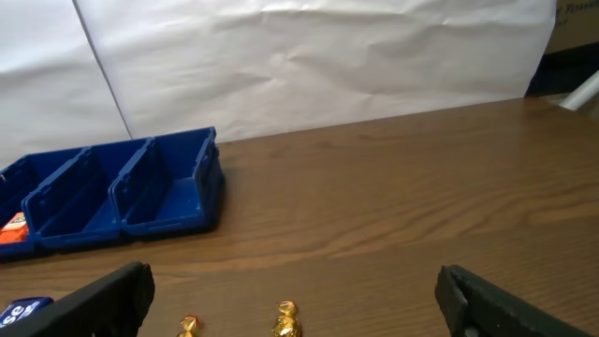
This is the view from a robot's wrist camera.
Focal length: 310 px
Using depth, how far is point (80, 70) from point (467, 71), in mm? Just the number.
701
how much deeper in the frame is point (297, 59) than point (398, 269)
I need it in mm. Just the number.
247
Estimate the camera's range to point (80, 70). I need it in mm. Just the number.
523
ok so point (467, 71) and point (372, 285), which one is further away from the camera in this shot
point (467, 71)
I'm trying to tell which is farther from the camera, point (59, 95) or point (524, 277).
point (59, 95)
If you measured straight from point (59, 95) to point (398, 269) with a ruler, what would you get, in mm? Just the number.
621
